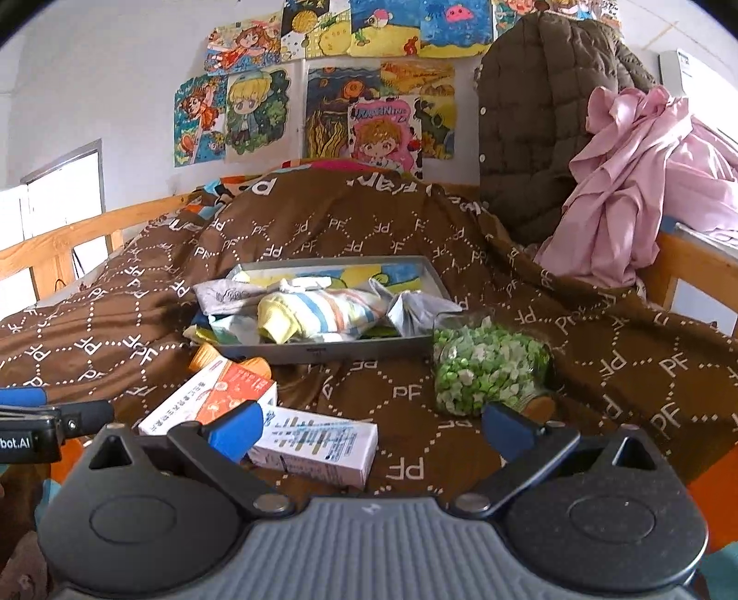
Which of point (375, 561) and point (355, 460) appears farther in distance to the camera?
point (355, 460)

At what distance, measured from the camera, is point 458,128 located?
1047 millimetres

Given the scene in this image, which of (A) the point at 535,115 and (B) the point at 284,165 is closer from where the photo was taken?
(A) the point at 535,115

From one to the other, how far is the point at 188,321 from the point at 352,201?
434 mm

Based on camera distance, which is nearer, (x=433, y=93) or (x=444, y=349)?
(x=444, y=349)

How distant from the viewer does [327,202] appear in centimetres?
70.3

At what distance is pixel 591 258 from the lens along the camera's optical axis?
1.458ft

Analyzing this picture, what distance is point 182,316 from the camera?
0.48 metres

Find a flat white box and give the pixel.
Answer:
(318, 443)

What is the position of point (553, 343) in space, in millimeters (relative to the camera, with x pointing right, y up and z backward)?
(223, -28, -382)

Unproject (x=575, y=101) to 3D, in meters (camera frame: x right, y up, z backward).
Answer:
(0.432, 0.467, -0.521)

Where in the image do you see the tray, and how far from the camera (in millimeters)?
[346,353], 418 millimeters

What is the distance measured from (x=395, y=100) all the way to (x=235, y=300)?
0.98m

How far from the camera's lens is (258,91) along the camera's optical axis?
1018 mm

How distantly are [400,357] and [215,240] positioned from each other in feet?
1.53

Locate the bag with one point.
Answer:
[488,369]

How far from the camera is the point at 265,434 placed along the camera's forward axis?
11.43 inches

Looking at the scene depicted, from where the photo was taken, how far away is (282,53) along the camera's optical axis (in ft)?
3.11

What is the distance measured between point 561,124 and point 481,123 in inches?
10.96

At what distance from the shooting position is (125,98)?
100.0 cm
